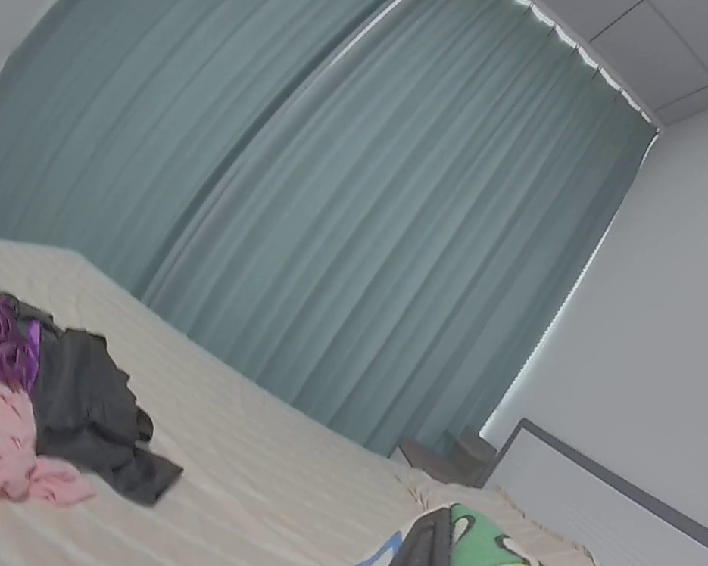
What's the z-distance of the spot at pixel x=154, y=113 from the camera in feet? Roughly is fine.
6 feet.
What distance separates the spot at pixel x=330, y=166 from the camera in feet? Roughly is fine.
It's 6 feet away.
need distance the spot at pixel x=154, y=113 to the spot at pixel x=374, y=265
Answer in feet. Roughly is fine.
Best guess: 4 feet.
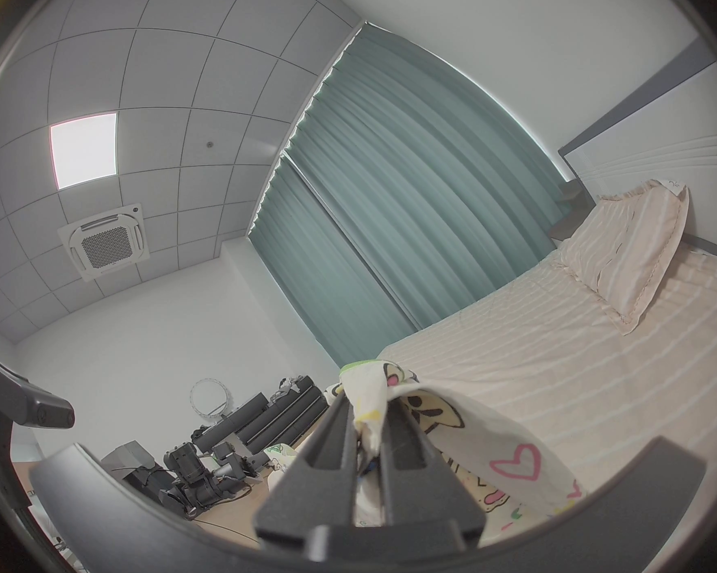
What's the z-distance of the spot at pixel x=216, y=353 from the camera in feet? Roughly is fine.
8 feet.
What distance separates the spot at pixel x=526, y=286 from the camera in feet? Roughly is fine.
It's 3 feet away.
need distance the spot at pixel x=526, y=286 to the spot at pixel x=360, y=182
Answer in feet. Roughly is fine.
Best guess: 5 feet.
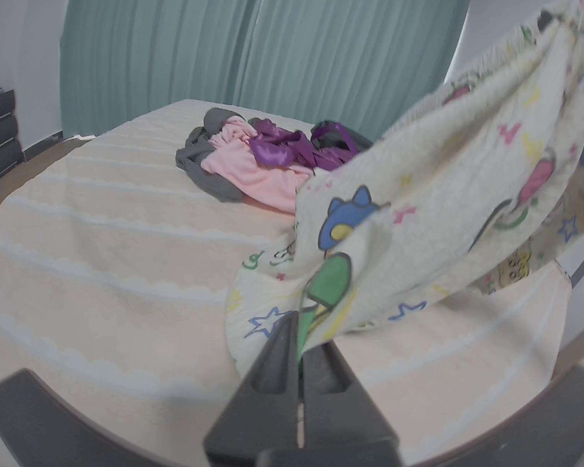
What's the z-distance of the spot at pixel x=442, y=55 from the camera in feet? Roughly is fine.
3 feet.
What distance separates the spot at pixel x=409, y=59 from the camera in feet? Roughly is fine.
It's 4 feet away.
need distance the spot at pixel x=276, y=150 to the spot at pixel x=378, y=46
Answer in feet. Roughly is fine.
Best guess: 5 feet.
